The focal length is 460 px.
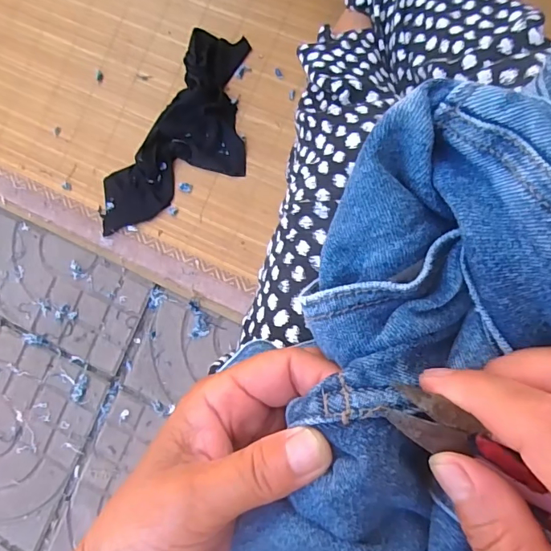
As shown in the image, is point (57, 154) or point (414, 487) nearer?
point (414, 487)

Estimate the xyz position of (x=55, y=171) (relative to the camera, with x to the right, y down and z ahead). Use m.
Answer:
(-0.337, -0.159, 0.698)

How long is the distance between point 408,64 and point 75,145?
0.521 m

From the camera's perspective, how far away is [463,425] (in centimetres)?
15.3

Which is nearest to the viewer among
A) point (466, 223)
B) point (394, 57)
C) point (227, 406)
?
point (466, 223)

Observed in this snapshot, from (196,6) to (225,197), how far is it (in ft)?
0.952

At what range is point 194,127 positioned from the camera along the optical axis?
0.652 m

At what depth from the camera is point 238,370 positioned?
7.57 inches

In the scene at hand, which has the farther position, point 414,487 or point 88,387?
point 88,387

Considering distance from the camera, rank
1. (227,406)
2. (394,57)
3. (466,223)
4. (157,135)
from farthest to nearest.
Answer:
(157,135) > (394,57) > (227,406) > (466,223)

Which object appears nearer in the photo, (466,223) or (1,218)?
(466,223)

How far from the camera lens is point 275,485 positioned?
16.3 cm

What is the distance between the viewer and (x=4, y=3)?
2.352 feet

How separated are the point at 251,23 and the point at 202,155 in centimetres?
20.7

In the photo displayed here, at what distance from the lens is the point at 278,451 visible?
16.7cm

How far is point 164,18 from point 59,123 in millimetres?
223

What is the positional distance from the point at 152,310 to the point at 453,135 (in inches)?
22.76

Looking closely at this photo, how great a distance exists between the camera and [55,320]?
692 millimetres

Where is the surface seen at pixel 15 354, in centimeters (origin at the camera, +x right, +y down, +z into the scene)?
(-39.7, 12.1, 69.7)

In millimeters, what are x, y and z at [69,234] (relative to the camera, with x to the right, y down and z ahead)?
(-312, -63, 691)

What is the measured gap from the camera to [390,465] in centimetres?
15.7

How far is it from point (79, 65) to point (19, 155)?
0.544 feet

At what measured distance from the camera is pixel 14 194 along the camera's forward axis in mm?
703
